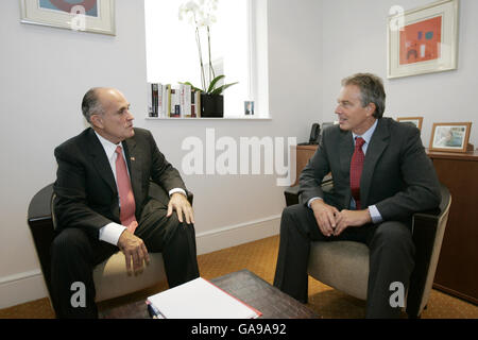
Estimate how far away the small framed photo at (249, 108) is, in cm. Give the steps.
Edge pixels: (249, 100), (249, 115)
Real size ≈ 14.9 cm
Apparent size = 115 - 100 = 15 px
Focal length ≈ 310 px
Distance from the camera = focal length * real size / apparent size = 310 * 14.9 / 15 = 307.9 cm
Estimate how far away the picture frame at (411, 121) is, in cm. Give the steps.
Edge pixels: (397, 118), (421, 128)
Real size ≈ 21.0 cm
Apparent size = sqrt((421 - 397)^2 + (128 - 118)^2) = 26 px
Distance from the camera = focal length * real size / apparent size = 310 * 21.0 / 26 = 250.4 cm
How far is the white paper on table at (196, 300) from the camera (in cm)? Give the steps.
Edge pixels: (151, 313), (260, 313)
Real size ≈ 35.1 cm
Apparent size = 260 - 151 = 109 px
Distance from the camera = focal length * real size / apparent size = 310 * 35.1 / 109 = 99.8 cm
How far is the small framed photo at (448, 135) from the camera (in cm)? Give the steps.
Edge pixels: (430, 137), (469, 137)
Real size ≈ 26.8 cm
Apparent size = 469 - 430 = 39 px
Distance from the camera = focal length * real size / apparent size = 310 * 26.8 / 39 = 213.0 cm
